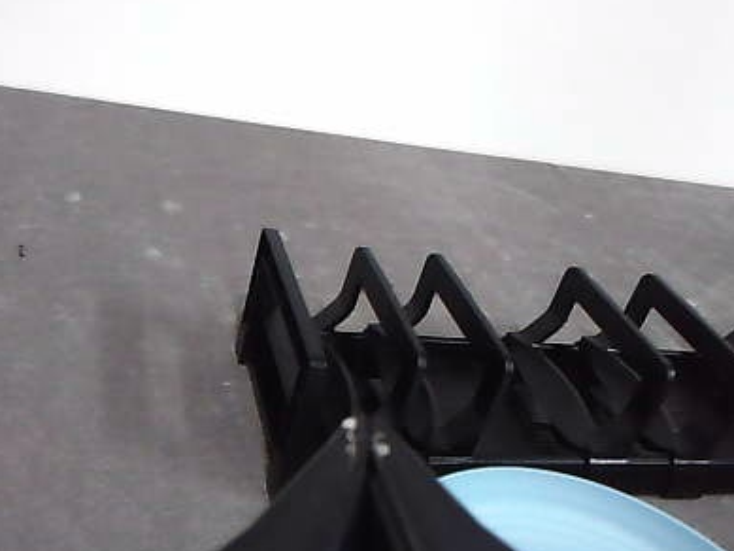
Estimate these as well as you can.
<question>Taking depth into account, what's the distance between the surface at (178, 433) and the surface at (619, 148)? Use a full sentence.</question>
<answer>The surface at (178, 433) and the surface at (619, 148) sit about 66.7 cm from each other.</answer>
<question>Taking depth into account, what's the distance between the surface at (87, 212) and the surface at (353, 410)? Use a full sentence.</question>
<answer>The surface at (87, 212) and the surface at (353, 410) sit about 25.5 cm from each other.</answer>
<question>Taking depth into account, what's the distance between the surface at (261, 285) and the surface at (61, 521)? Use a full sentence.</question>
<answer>The surface at (261, 285) and the surface at (61, 521) sit about 15.3 cm from each other.</answer>
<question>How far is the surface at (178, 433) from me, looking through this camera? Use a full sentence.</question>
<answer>The photo places the surface at (178, 433) at a depth of 39.8 cm.</answer>
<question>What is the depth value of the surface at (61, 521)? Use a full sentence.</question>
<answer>The z-distance from the camera to the surface at (61, 521) is 33.7 cm.</answer>
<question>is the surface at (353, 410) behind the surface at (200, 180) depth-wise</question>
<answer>No.</answer>
